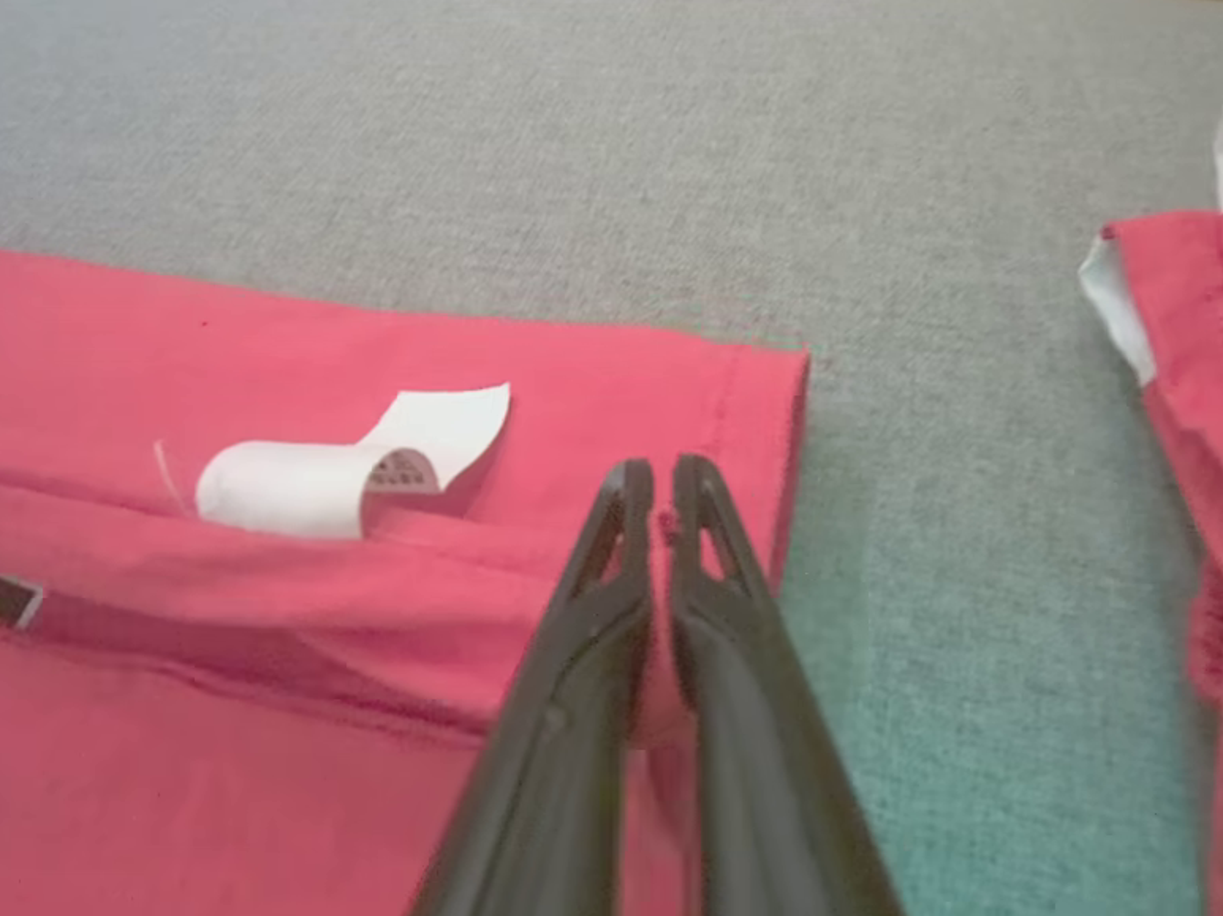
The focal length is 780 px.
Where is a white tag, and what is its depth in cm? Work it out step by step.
Position in the image: (288, 489)
Edge pixels: (207, 519), (502, 426)
Size in the image = √((502 − 207)² + (519 − 426)²) = 309 px
True size ≈ 5.3 cm
Depth = focal length × true size ÷ size in the image = 780 × 5.3 ÷ 309 = 13.4 cm
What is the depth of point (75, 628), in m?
0.151
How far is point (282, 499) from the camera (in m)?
0.132
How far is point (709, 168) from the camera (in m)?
0.209
